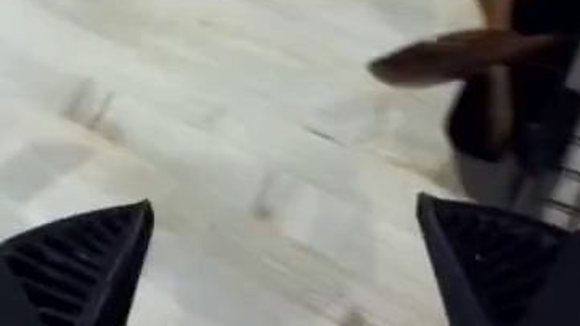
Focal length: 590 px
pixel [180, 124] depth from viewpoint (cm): 55.3
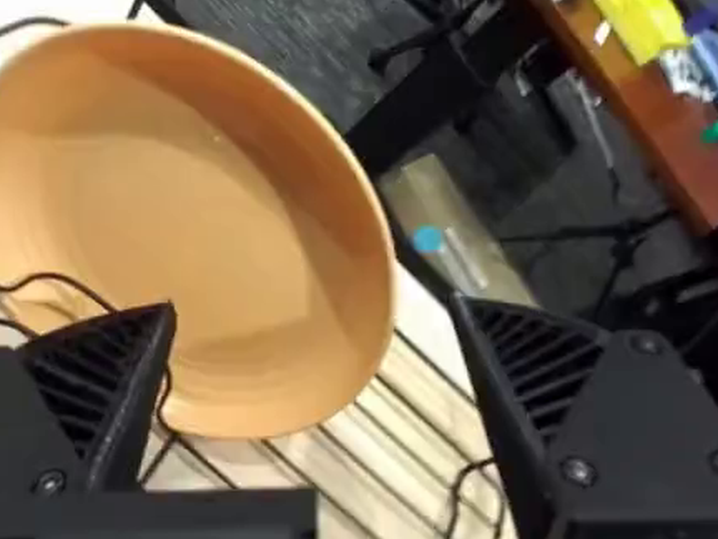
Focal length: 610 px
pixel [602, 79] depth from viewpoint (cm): 113.6
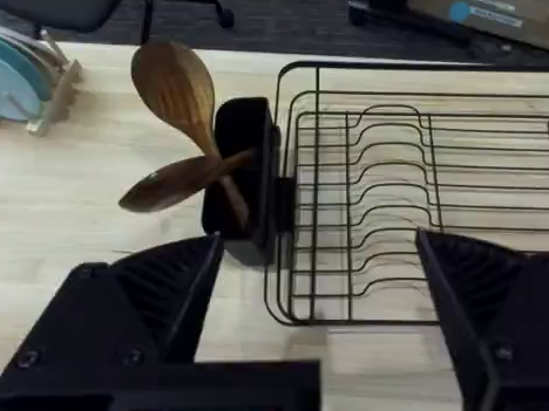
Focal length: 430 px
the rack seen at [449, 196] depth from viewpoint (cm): 51.8
